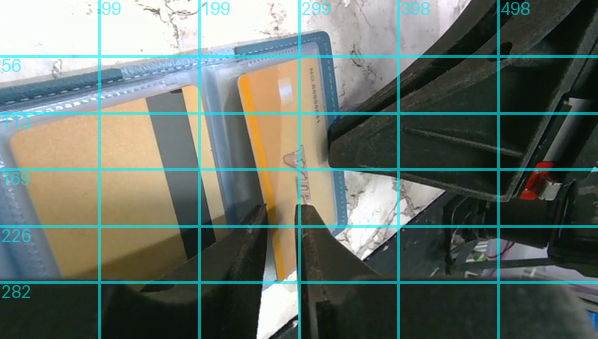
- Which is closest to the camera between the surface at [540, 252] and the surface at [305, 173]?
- Going with the surface at [305, 173].
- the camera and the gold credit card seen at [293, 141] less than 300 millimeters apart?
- yes
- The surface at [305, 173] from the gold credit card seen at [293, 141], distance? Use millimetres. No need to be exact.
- Close to 17 millimeters.
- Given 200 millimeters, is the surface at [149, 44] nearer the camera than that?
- yes
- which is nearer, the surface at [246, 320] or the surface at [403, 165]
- The surface at [246, 320] is the nearer one.
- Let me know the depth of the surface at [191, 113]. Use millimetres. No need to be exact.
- Maybe 122 millimeters.
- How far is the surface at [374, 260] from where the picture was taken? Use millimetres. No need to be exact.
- It's roughly 256 millimeters from the lens.
